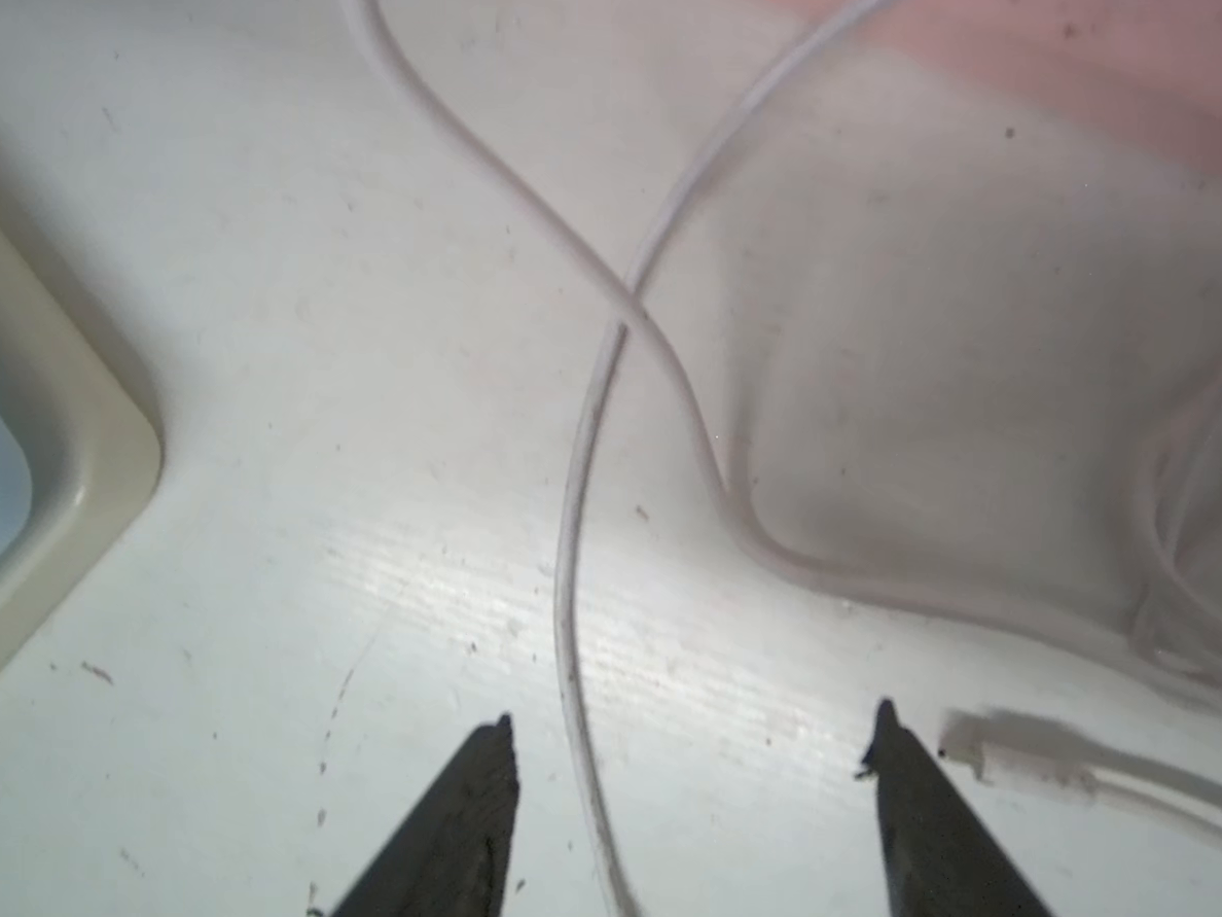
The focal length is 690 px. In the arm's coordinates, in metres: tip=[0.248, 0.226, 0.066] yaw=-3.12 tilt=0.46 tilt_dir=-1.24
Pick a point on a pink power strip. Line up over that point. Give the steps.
Pink power strip: at (1215, 32)
Where the gripper would land: (728, 607)
Offset right in the image ≈ 0.080 m
Offset up in the image ≈ 0.101 m
Image right, in the arm's axes = (cos(yaw), sin(yaw)) = (cos(-3.12), sin(-3.12)) = (-1.000, -0.022)
Image up, in the arm's axes = (-sin(yaw), cos(yaw)) = (0.022, -1.000)
Move = offset right × image right + offset up × image up = 0.080 × (-1.000, -0.022) + 0.101 × (0.022, -1.000) = (-0.078, -0.103) m
Goal = tip + move = (0.248, 0.226) + (-0.078, -0.103) = (0.170, 0.123) m
Distance to move = √((-0.078)² + (-0.103)²) = 0.129 m
Lined up already (within 0.02 m)? 0.129 ≥ 0.02, so no
